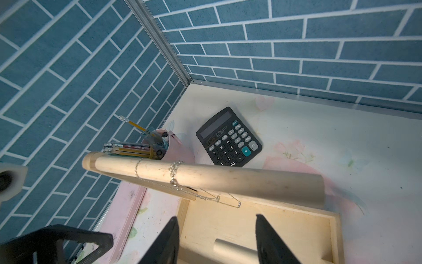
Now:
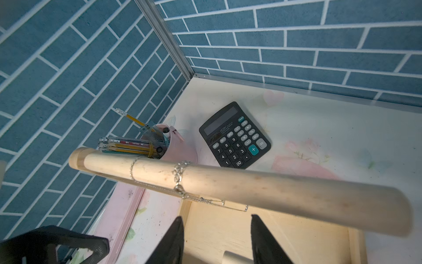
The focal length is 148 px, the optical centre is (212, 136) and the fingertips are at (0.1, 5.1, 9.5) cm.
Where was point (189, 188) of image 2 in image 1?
[181, 181]
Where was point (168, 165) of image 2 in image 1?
[165, 164]
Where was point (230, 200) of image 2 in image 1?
[212, 190]
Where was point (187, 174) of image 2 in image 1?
[180, 170]
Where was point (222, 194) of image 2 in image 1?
[206, 184]
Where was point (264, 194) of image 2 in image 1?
[234, 183]
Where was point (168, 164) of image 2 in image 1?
[165, 163]
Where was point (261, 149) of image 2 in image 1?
[253, 150]
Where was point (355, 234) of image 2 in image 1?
[334, 224]
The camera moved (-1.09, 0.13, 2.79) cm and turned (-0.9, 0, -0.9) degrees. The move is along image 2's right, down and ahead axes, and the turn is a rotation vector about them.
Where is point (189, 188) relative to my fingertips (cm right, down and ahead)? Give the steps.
Match in image 1: (181, 181)
Lens distortion: small
Corrected for the turn = (181, 181) rotated by (0.9, 0, 0.9) degrees = (180, 178)
Disparity in y = 178 - 188 = -10 px
Pixels from centre = 178 - 136 = 42 px
Depth = (focal length * move down - pixels from centre * move ahead) / disparity = (148 * 0.13 - 42 * 2.79) / (-10) = (19.24 - 117.18) / (-10) = -97.94 / (-10) = 9.8 cm
Right of the camera ≈ -1.6 cm
Down from the camera ≈ 3.2 cm
Offset = (right, down, depth) - fingertips = (-1.6, 3.2, 9.8) - (0.1, 5.1, 9.5) = (-1.7, -1.9, 0.3) cm
Between the fingers? maybe
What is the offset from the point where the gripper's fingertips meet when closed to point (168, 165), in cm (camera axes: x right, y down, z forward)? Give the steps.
Match in image 1: (165, 164)
Lens distortion: small
Corrected for the turn = (165, 164) rotated by (0.9, 0, 0.9) degrees = (165, 161)
Disparity in y = 161 - 165 = -4 px, too small to triangulate
Estimated depth ≈ 10.3 cm
Right of the camera = (x - centre x) * depth / focal length = (168 - 212) * 10.3 / 148 = -3.1 cm
Down from the camera = (y - centre y) * depth / focal length = (165 - 136) * 10.3 / 148 = 2.0 cm
Offset = (right, down, depth) - fingertips = (-3.1, 2.0, 10.3) - (0.1, 5.1, 9.5) = (-3.2, -3.1, 0.8) cm
Between the fingers? no
